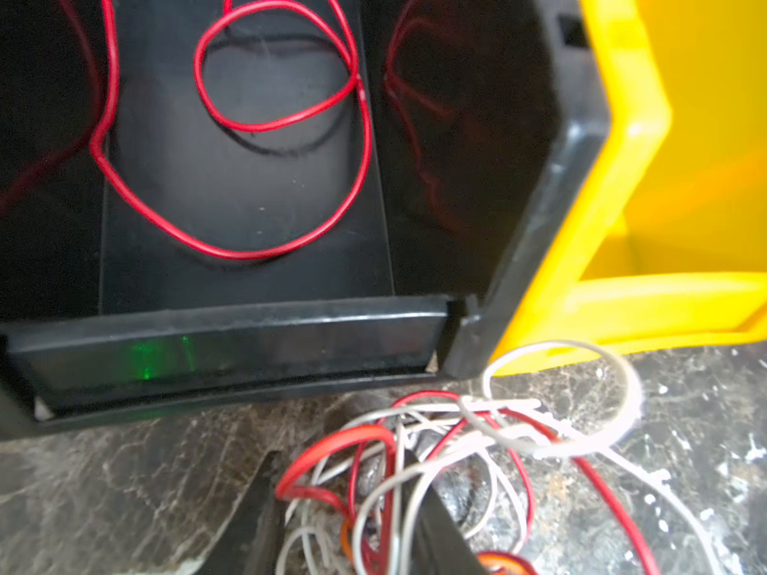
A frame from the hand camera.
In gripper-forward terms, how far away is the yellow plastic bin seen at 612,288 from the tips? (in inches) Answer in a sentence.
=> Only counting the approach direction, the yellow plastic bin seen at 612,288 is forward of the fingertip plane by 0.6 inches.
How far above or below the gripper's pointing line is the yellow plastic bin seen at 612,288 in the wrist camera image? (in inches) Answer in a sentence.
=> Seen from the wrist camera, the yellow plastic bin seen at 612,288 sits off the gripper axis vertically, at 1.9 inches up.
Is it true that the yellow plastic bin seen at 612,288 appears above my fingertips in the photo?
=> Yes.
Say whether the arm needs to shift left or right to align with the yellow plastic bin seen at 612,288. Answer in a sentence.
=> Horizontally, the yellow plastic bin seen at 612,288 is offset from the gripper to the right.
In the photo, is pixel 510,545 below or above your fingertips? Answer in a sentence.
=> In the photo, pixel 510,545 is below the fingertips.
